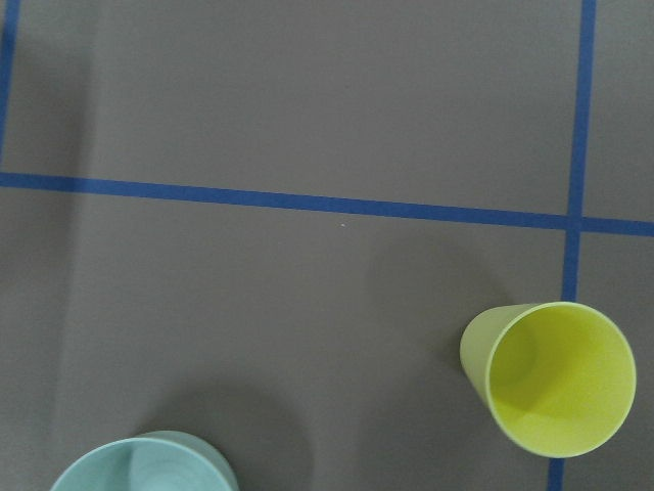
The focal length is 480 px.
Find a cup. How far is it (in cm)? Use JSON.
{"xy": [157, 460], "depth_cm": 30.8}
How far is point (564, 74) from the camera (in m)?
0.32
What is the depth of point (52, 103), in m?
0.32
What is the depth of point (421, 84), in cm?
31.9
